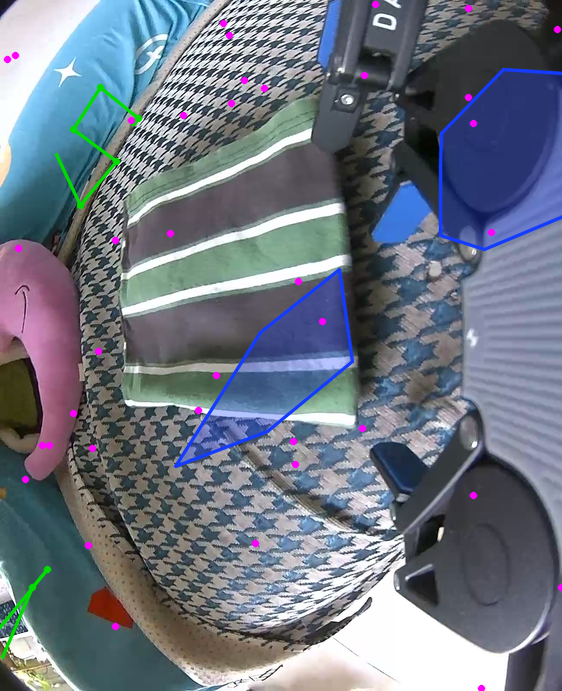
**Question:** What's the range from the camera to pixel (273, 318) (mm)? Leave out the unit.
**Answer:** 176

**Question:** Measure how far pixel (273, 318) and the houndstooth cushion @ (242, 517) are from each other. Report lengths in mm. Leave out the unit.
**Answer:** 138

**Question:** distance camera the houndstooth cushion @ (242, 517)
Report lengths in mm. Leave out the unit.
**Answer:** 196

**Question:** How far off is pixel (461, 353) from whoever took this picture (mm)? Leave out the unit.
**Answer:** 148

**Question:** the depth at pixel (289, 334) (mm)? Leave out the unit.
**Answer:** 169

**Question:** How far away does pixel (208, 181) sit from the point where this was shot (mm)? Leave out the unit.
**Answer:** 196

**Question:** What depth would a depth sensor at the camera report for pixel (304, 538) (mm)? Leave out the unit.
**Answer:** 180

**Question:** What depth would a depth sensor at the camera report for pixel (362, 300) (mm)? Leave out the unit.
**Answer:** 172

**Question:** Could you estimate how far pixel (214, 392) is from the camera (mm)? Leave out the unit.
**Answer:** 179

